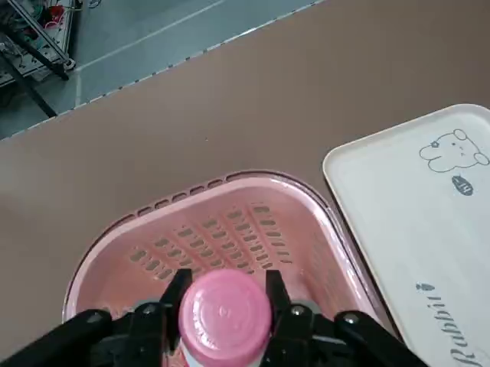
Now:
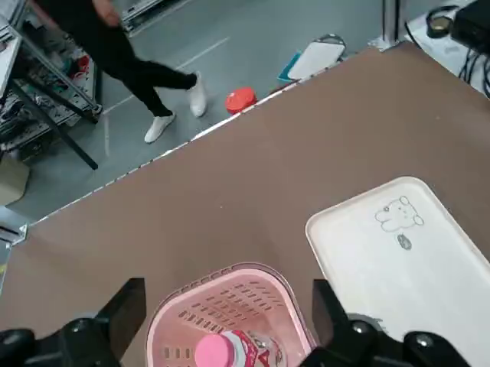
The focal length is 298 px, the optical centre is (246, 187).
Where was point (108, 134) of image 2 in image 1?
[80, 92]
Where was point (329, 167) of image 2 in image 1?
[355, 95]
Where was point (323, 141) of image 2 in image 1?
[346, 65]
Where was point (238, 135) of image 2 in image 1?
[235, 59]
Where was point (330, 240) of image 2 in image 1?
[356, 181]
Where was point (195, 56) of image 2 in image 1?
[185, 17]
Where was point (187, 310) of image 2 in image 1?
[147, 249]
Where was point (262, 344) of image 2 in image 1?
hidden
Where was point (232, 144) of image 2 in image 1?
[226, 68]
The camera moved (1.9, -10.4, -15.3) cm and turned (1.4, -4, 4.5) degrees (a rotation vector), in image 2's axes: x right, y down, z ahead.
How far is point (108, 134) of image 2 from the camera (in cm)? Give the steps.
Same point in image 1: (80, 92)
Lens distortion: small
Without the rotation = (80, 92) rotated by (-1.4, 4, -4.5) degrees = (101, 115)
Disparity in y = 115 - 134 = -19 px
Pixels from centre = 115 - 187 = -72 px
Depth = (focal length * move down - pixels from centre * move ahead) / disparity = (298 * (-10.4) - (-72) * (-15.3)) / (-19) = (-3099.2 - 1101.6) / (-19) = -4200.8 / (-19) = 221.1 cm
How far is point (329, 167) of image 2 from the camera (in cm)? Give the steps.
Same point in image 1: (355, 95)
Lens distortion: small
Without the rotation = (355, 95) rotated by (-1.4, 4, -4.5) degrees = (371, 91)
Disparity in y = 91 - 167 = -76 px
Pixels from centre = 91 - 187 = -96 px
Depth = (focal length * move down - pixels from centre * move ahead) / disparity = (298 * (-10.4) - (-96) * (-15.3)) / (-76) = (-3099.2 - 1468.8) / (-76) = -4568 / (-76) = 60.1 cm
